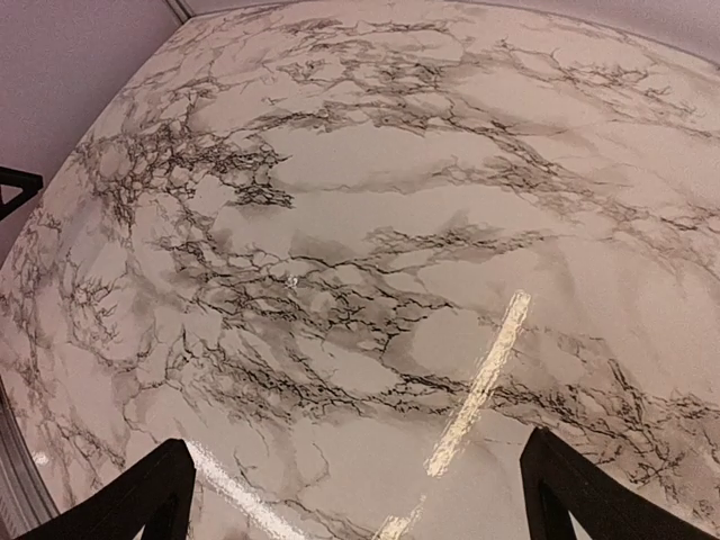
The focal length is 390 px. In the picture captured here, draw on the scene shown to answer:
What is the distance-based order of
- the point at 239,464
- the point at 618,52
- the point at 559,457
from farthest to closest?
the point at 618,52, the point at 239,464, the point at 559,457

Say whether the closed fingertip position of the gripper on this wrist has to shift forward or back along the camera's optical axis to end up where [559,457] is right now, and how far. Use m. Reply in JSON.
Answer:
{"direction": "back", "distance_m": 0.017}

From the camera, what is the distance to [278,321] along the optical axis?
0.27 m

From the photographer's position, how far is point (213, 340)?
28.0 cm

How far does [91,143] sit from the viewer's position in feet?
1.74

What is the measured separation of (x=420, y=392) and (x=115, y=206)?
16.14 inches

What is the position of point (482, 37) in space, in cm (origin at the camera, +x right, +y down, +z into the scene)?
(13.3, -23.2, 33.0)

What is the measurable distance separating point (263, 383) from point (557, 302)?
19.7 centimetres

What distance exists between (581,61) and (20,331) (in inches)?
28.88

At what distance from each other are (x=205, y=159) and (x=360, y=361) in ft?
0.90

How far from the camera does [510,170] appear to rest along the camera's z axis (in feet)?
0.85

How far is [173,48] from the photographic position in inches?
22.93

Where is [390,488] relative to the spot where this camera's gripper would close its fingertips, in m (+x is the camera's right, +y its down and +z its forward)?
(0.021, 0.076, 0.104)

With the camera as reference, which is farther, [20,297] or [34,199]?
[34,199]

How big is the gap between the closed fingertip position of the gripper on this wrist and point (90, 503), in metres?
0.07

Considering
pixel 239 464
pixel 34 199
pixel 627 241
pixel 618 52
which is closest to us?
pixel 627 241

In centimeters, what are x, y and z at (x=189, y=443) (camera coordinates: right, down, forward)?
(-11.9, 13.0, 24.9)

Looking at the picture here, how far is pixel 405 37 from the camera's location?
0.36 metres

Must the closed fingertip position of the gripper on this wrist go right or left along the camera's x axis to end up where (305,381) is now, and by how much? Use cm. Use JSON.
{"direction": "left", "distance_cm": 3.2}

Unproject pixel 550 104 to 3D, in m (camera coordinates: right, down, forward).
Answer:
(0.164, -0.134, 0.271)

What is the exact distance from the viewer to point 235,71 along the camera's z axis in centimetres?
44.8

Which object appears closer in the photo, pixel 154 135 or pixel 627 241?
pixel 627 241

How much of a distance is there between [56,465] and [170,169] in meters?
0.35

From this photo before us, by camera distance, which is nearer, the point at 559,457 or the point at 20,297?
the point at 559,457

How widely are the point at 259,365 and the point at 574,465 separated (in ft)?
0.72

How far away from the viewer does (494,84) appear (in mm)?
298

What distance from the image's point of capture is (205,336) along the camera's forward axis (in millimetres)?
284
